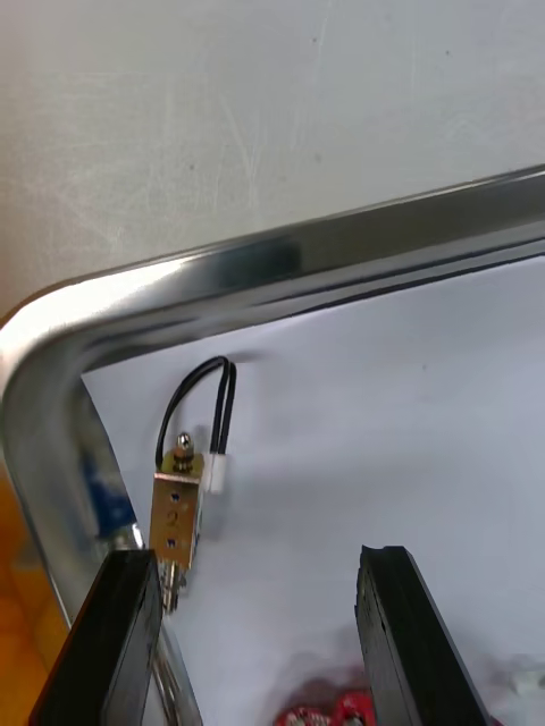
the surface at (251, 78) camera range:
126 mm
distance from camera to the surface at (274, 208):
131 mm
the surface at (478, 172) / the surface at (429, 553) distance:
122 mm
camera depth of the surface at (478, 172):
131 mm
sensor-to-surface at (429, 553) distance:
148 mm
